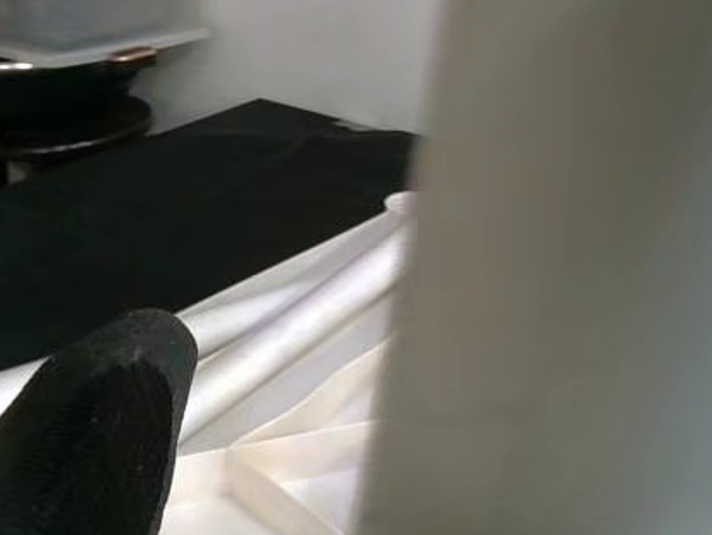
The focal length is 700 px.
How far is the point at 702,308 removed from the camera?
73 mm

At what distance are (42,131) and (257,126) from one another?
27.2 centimetres

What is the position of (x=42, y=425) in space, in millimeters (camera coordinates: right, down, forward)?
(-32, 16, 72)

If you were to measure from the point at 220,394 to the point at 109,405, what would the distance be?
337 millimetres

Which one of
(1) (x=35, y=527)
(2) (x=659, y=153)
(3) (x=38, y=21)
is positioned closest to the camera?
(1) (x=35, y=527)

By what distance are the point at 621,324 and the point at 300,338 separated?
38.2 cm

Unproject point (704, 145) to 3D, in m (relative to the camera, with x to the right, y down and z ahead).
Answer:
(0.054, -0.019, 0.107)

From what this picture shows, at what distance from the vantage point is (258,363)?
42.7cm

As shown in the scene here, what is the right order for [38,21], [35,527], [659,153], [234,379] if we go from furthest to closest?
[38,21] → [234,379] → [659,153] → [35,527]

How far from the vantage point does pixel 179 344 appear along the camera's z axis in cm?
9.5

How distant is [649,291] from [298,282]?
16.69 inches

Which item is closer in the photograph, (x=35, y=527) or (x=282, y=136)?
(x=35, y=527)

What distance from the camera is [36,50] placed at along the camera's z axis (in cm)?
81.3

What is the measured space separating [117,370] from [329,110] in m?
0.867

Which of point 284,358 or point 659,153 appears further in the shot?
point 284,358

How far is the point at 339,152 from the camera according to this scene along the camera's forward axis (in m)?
0.793

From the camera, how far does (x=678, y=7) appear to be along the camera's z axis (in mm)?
110

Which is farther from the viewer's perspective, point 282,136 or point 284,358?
point 282,136

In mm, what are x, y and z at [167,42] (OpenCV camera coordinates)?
(-245, -294, 910)

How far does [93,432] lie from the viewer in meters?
0.073

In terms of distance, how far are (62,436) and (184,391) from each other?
0.025 metres

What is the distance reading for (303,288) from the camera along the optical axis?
1.597ft

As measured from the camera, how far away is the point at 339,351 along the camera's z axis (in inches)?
18.60
